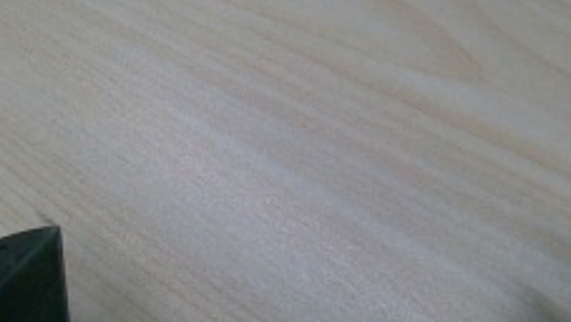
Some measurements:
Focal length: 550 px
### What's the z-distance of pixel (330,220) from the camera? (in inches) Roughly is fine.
I'd estimate 4 in.

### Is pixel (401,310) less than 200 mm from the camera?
yep

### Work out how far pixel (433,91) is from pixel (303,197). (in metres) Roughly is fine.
Close to 0.04 m.

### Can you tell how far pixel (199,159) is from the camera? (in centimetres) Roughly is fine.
About 12 cm from the camera.

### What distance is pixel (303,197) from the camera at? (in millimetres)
It's roughly 113 mm from the lens.

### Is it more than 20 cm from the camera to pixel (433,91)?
nope

